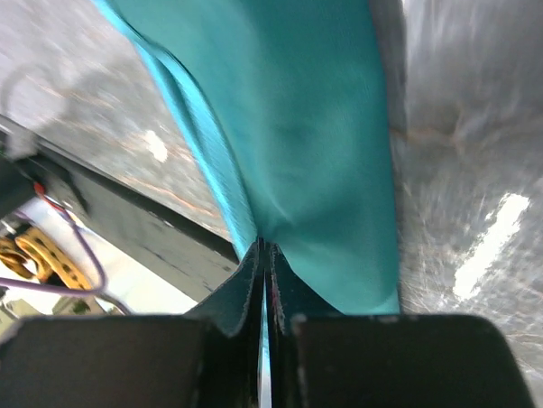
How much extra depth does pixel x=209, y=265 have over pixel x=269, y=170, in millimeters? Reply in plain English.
Close to 141 mm.
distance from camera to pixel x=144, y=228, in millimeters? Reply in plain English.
Roughly 299 mm from the viewpoint.
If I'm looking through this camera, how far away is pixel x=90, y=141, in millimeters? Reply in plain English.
Around 247 mm.
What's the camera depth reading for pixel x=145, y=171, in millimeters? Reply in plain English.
The camera is 225 mm from pixel x=145, y=171.
